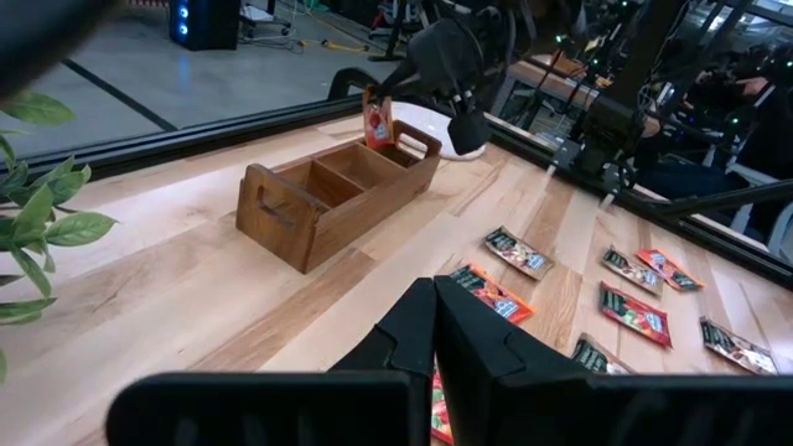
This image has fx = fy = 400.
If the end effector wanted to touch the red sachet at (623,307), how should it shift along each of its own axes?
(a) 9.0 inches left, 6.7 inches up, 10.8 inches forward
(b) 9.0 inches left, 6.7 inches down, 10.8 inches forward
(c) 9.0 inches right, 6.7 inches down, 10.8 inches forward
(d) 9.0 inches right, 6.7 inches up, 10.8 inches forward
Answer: (c) 9.0 inches right, 6.7 inches down, 10.8 inches forward
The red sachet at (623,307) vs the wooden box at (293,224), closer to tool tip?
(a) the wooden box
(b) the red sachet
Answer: (a) the wooden box
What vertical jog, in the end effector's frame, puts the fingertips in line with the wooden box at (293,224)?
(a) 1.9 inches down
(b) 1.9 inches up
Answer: (a) 1.9 inches down
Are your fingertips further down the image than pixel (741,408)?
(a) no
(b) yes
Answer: (a) no
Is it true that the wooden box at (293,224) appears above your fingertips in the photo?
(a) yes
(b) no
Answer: (a) yes
